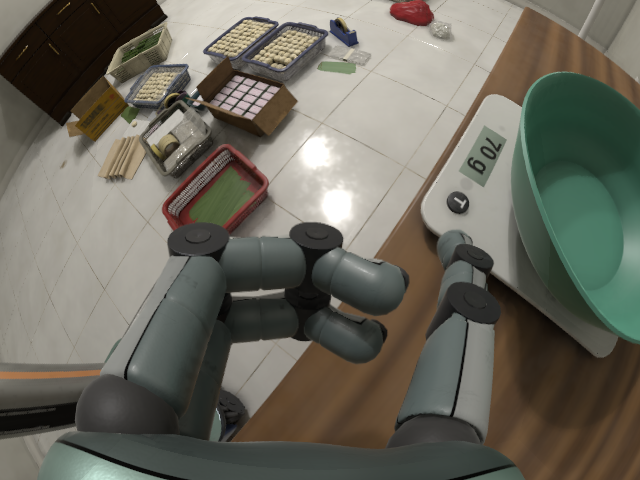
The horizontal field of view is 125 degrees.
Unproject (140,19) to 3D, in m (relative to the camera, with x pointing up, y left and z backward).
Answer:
(1.868, 1.521, -1.644)

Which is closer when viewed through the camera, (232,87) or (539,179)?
(539,179)

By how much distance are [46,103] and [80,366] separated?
2230 millimetres

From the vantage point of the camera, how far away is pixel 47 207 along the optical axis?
1.373 metres

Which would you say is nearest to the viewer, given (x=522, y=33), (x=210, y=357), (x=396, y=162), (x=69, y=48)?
(x=210, y=357)

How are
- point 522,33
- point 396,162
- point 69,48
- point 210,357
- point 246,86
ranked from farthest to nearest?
point 69,48, point 246,86, point 396,162, point 522,33, point 210,357

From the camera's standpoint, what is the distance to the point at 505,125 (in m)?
0.214

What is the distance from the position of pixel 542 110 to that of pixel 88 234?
1.764m

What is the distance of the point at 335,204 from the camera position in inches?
41.67

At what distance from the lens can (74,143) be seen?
1.500 metres

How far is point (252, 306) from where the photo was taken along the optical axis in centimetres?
8.8

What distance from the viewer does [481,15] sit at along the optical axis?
1308 mm

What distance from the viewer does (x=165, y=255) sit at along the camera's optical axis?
1106 millimetres

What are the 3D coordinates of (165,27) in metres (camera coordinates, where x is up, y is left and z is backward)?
(1.499, 1.090, -1.476)

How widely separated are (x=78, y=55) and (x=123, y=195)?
59.76 inches

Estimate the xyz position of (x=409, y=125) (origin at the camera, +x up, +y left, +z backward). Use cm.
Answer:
(47.6, -37.2, -111.4)

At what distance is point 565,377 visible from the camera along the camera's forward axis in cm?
16.3

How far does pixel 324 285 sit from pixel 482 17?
2.173 m

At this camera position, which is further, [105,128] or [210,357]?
[105,128]

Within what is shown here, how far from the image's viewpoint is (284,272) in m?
0.078

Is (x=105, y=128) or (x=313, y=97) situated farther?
(x=105, y=128)

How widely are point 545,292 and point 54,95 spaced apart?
112.11 inches

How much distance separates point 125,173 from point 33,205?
1135mm
